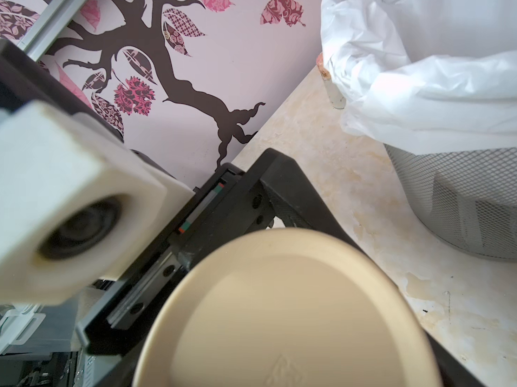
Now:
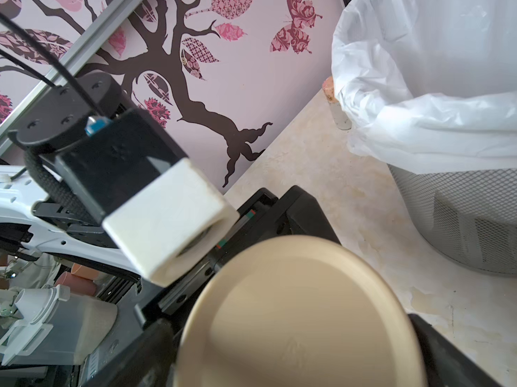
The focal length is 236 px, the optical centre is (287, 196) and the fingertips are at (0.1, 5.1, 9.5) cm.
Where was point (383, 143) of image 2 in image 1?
[378, 119]
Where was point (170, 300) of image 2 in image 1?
[121, 312]
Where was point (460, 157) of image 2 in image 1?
[468, 134]
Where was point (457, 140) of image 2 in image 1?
[465, 112]
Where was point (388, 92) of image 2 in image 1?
[385, 58]
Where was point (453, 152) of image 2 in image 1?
[460, 128]
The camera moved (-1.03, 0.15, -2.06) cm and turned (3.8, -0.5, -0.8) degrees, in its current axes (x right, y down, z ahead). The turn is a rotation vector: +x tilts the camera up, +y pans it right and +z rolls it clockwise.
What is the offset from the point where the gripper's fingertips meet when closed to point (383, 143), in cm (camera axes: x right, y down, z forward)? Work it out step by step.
In image 1: (378, 119)
Lens distortion: small
Without the rotation = (378, 119) rotated by (-3.8, 0.5, 0.8) degrees = (380, 137)
Disparity in y = 137 − 143 = -6 px, too small to triangulate
Estimated depth ≈ 16.9 cm
Right of the camera ≈ 6.9 cm
Down from the camera ≈ -3.6 cm
Offset = (right, down, depth) − fingertips = (6.9, -3.6, 16.9) − (0.1, 5.1, 9.5) = (6.8, -8.7, 7.4) cm
Between the fingers? no
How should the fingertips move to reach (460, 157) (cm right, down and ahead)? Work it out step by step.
In image 1: (468, 134)
Lens distortion: small
Without the rotation = (468, 134) rotated by (-3.8, 0.5, 0.8) degrees = (469, 153)
Disparity in x = 469 − 460 = 9 px, too small to triangulate
Estimated depth ≈ 14.2 cm
Right of the camera = (x − centre x) × depth / focal length = (460 − 287) × 14.2 / 236 = 10.4 cm
Down from the camera = (y − centre y) × depth / focal length = (157 − 196) × 14.2 / 236 = -2.3 cm
Offset = (right, down, depth) − fingertips = (10.4, -2.3, 14.2) − (0.1, 5.1, 9.5) = (10.3, -7.4, 4.7) cm
Between the fingers? no
